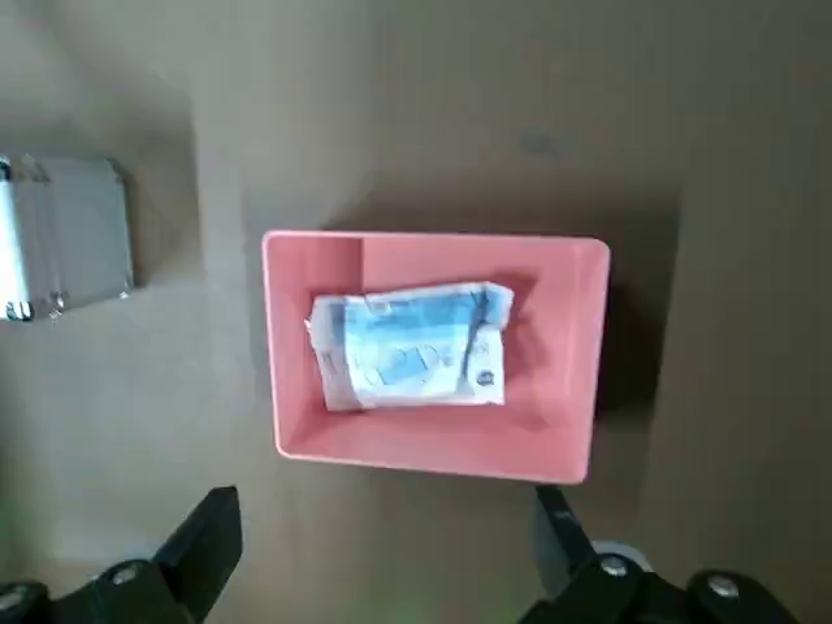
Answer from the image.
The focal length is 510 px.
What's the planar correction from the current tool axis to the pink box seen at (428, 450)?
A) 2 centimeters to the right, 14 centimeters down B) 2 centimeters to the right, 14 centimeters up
A
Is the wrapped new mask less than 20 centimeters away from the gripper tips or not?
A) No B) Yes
A
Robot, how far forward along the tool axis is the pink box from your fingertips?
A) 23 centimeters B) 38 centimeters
B
